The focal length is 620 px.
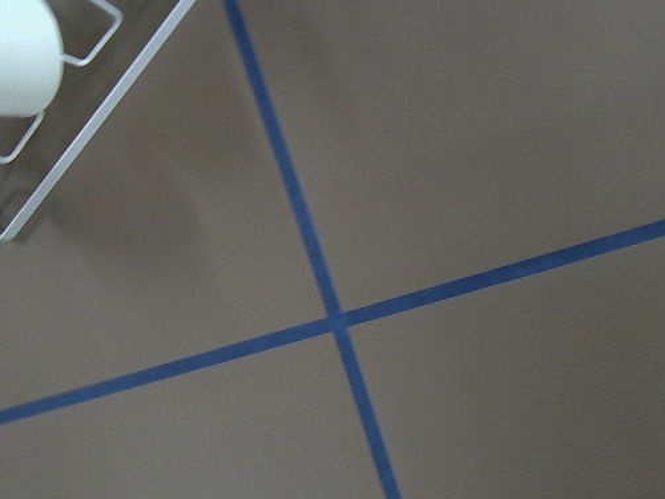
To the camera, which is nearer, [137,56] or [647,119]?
[647,119]

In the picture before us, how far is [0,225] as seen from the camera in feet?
1.387

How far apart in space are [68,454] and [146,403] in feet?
0.224

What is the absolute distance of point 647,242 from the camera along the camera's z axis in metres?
0.372

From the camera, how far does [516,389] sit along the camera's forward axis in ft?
1.267

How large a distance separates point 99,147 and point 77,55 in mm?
63

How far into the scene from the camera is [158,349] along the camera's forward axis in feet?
1.359

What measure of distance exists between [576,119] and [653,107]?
4.4cm

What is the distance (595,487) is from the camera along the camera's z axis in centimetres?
38.3

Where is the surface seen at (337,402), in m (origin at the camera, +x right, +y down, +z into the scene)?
(0.003, 0.098, 0.401)

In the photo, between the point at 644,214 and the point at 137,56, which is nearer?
the point at 644,214

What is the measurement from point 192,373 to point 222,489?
0.079 metres

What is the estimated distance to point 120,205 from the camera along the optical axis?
0.412 metres

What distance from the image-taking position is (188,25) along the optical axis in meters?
0.400

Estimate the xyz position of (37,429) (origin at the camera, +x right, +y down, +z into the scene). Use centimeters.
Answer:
(-20.4, 12.4, 42.8)

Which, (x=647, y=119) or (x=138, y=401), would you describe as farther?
(x=138, y=401)

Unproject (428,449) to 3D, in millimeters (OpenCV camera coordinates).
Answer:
(60, 125, 395)

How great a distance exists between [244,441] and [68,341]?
0.454 feet

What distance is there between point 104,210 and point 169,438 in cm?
15.9

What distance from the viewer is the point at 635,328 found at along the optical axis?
0.376 metres

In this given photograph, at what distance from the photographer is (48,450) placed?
0.428m
